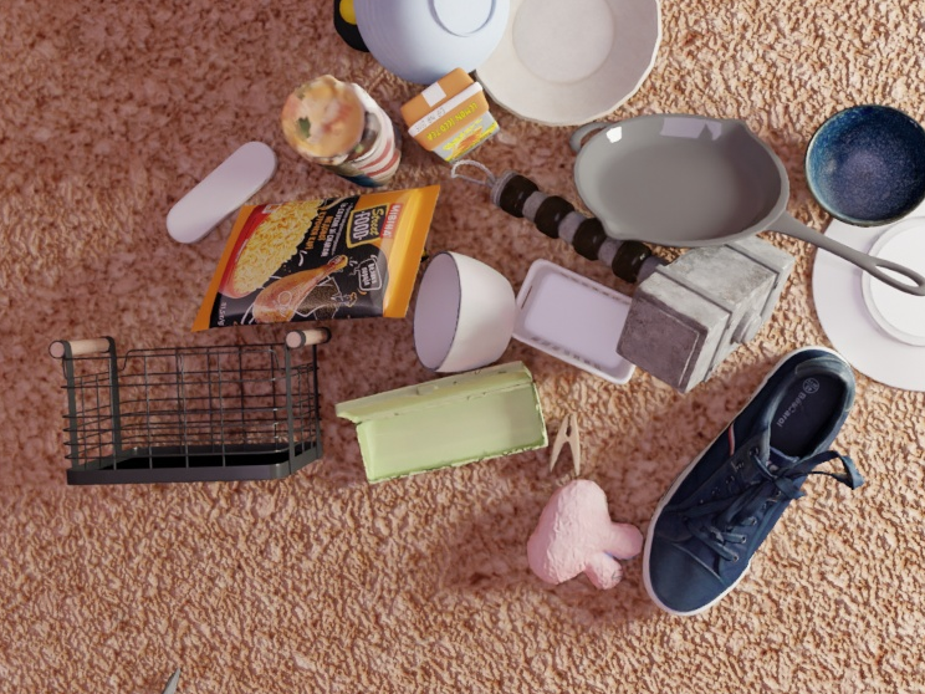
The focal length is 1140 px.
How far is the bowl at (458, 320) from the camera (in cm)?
108.6
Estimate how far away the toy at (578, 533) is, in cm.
110.4
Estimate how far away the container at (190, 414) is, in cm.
109.0
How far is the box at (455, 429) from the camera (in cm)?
111.4
